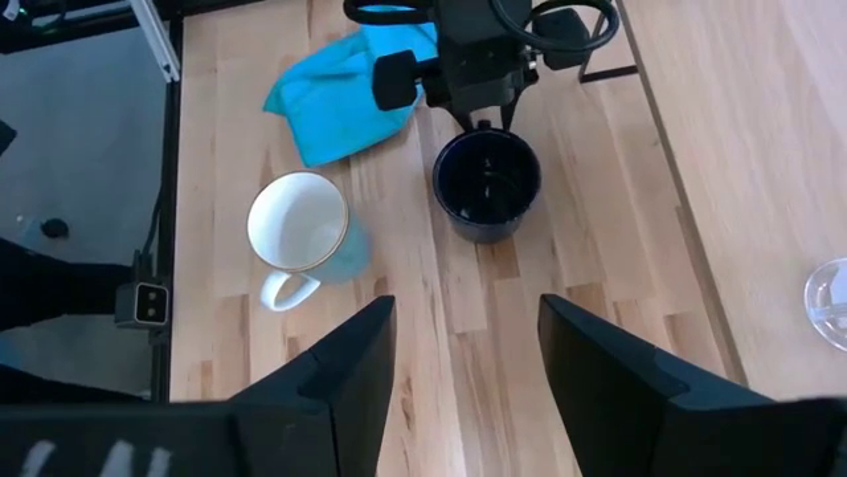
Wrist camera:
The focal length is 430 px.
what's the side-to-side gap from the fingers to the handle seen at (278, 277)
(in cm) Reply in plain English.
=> 15.3 centimetres to the left, more or less.
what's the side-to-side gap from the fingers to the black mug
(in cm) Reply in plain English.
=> 4.8 centimetres to the right, more or less.
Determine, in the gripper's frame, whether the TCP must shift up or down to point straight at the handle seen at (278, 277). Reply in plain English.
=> You'd move down.
